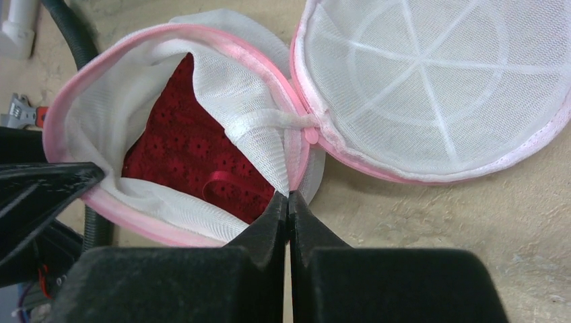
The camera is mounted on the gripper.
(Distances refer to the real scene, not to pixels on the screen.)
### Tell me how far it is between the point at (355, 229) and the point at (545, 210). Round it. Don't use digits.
Four inches

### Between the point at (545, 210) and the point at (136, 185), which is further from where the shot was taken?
The point at (136, 185)

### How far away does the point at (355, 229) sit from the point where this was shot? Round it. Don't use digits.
Eight inches

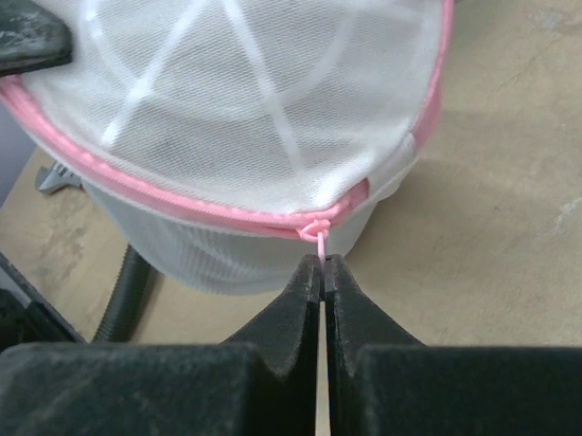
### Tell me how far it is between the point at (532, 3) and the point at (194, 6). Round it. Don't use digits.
Ten inches

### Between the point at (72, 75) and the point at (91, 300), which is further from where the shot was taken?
The point at (91, 300)

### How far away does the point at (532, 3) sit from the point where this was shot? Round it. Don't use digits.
Eleven inches

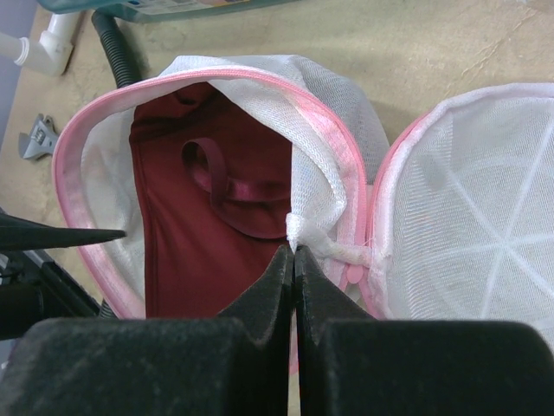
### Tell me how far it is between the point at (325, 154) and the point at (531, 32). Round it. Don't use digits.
Six inches

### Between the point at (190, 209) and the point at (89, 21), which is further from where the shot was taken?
The point at (89, 21)

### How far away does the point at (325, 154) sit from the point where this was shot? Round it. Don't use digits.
Six inches

